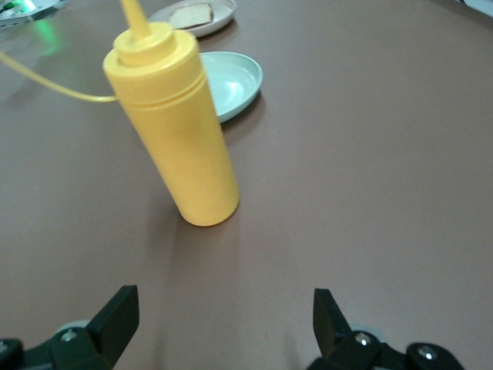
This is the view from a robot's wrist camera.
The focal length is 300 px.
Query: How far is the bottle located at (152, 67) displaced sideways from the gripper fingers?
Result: Left 1.8 in.
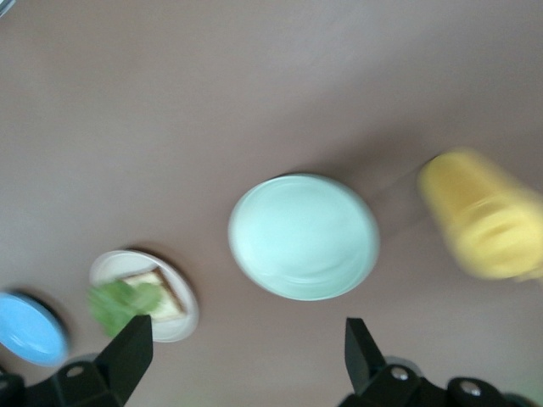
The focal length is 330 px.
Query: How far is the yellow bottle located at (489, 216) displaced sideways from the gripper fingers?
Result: Right 7.0 in.
